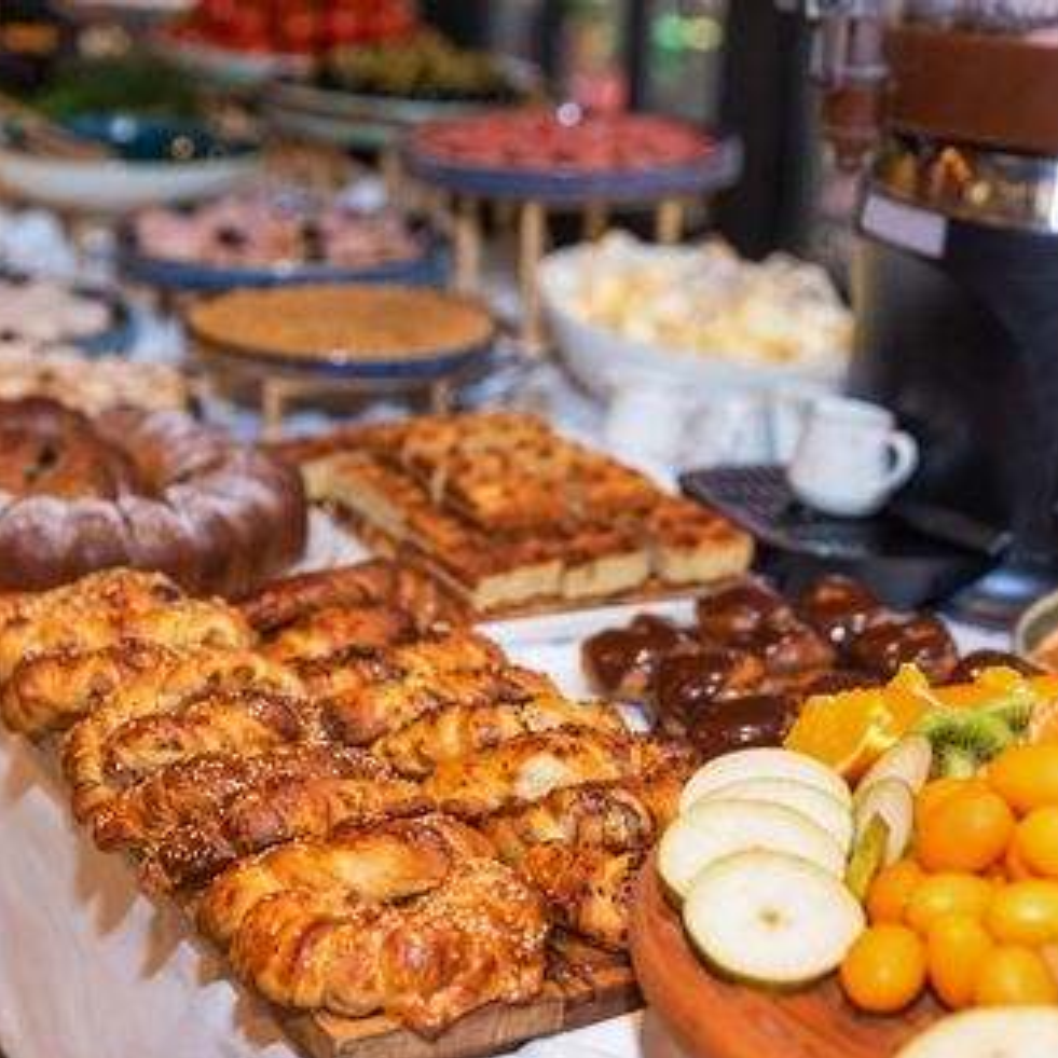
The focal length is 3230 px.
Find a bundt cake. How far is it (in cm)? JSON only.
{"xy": [53, 506], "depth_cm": 168.0}
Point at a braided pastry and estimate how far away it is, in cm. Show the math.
Location: (399, 949)
Edges: (231, 959), (545, 936)
Span in the image = sqrt((545 - 231)**2 + (959 - 936)**2) = 315 px
Actual span ~ 12.7 cm
Depth = focal length * actual span / span in the image = 3230 * 12.7 / 315 = 130.2 cm
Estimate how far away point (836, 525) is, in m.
1.75
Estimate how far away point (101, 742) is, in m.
1.46
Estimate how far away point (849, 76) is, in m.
1.80
